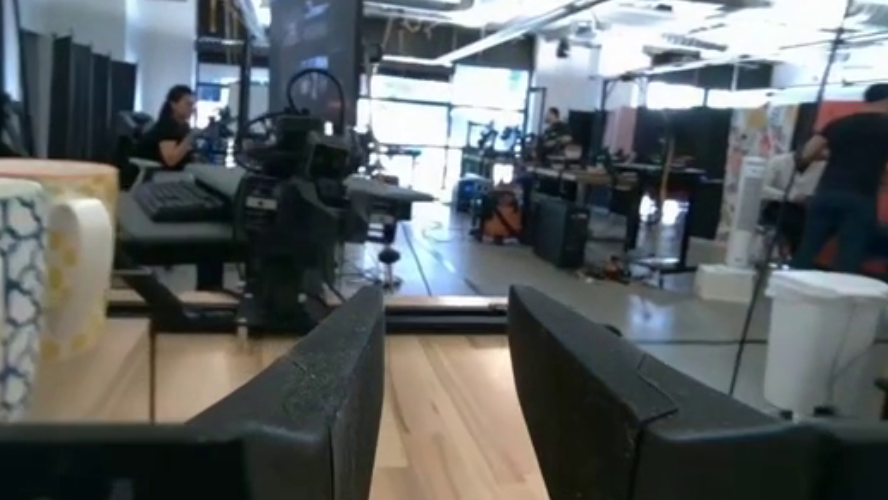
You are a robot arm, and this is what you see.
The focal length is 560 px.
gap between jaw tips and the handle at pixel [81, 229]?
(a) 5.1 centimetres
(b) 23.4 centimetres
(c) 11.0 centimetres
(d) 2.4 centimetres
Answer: (b)
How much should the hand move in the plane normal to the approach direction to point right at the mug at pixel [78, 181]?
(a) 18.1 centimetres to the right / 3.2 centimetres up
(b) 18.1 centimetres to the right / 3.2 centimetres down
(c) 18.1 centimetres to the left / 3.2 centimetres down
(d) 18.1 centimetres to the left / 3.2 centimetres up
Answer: (c)
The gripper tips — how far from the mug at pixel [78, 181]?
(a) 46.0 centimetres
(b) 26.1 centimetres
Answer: (b)
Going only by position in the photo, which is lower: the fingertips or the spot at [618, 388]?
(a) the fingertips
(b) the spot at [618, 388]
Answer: (b)
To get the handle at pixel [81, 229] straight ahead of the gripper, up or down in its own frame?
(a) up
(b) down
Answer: (b)
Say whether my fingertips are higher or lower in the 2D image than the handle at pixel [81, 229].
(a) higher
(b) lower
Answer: (b)
